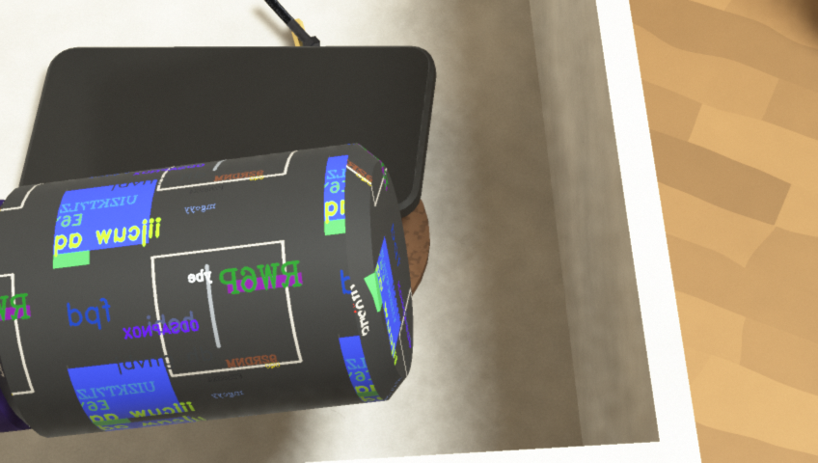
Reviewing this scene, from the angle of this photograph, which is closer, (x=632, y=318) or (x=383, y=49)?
(x=632, y=318)

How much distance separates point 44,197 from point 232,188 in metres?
0.06

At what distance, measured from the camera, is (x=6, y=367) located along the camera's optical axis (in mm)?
564

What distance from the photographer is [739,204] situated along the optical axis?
0.73m

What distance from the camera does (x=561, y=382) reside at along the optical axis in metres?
0.69

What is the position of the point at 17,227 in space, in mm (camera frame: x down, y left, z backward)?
(-1, 112, -570)

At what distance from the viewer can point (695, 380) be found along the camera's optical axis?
0.69 m

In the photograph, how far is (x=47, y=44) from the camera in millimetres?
777

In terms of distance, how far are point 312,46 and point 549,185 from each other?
102 mm

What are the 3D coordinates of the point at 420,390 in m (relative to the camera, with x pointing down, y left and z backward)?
(0.055, -0.004, -0.688)

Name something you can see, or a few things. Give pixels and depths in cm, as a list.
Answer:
- phone (231, 108): 73.2 cm

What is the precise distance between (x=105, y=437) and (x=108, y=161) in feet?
0.35

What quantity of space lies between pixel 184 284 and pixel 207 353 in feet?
0.07

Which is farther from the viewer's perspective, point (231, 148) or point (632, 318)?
point (231, 148)

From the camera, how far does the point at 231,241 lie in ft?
1.81

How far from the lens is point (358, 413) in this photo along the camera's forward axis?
0.68 meters

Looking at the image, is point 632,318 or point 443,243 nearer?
point 632,318

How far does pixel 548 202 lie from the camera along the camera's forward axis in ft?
2.40
